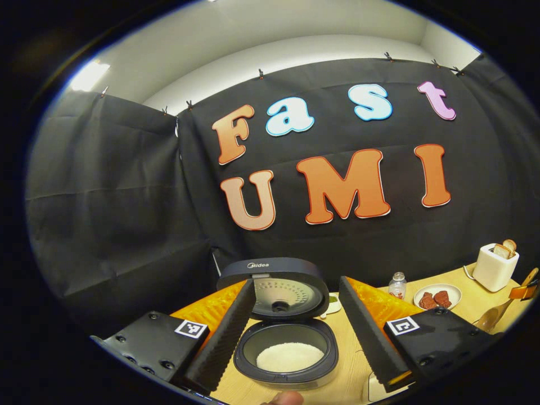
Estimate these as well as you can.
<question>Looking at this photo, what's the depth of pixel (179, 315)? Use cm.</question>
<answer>8.1cm</answer>
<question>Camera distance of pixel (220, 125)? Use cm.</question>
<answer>93.8cm</answer>
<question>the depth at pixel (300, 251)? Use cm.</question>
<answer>79.1cm</answer>
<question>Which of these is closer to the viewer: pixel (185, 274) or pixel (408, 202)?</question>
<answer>pixel (408, 202)</answer>
